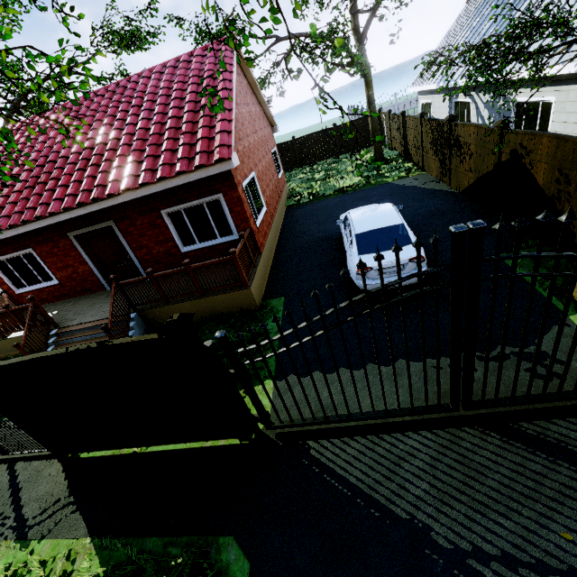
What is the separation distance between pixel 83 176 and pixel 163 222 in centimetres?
271

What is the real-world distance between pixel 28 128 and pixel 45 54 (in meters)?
1.05

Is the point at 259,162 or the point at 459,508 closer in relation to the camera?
the point at 459,508

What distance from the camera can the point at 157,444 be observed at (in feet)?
17.0

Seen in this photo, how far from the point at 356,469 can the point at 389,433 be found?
0.73 m

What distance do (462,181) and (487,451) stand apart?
9643 millimetres

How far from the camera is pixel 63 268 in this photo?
10047 millimetres

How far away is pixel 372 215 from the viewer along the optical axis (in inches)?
291

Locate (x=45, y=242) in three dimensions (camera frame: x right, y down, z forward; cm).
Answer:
(-804, -151, 955)

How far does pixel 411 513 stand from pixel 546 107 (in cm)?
1115

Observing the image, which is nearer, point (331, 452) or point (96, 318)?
point (331, 452)

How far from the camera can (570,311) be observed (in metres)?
5.12

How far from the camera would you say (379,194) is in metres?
13.1

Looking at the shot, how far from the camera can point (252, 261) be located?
331 inches

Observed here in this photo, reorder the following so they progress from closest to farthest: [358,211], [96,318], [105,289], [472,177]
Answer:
[358,211]
[96,318]
[472,177]
[105,289]

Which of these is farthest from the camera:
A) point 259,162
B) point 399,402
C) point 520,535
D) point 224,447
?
point 259,162

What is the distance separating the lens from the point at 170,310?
26.7 feet

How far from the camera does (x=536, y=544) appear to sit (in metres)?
2.98

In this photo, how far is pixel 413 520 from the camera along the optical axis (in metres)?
3.41

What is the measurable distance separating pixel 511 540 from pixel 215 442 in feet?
13.6

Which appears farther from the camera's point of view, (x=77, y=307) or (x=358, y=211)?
(x=77, y=307)

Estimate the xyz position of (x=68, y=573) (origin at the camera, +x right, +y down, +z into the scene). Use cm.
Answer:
(-302, 393, 397)

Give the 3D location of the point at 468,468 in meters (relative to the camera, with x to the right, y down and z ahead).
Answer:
(2.30, 2.30, 3.69)
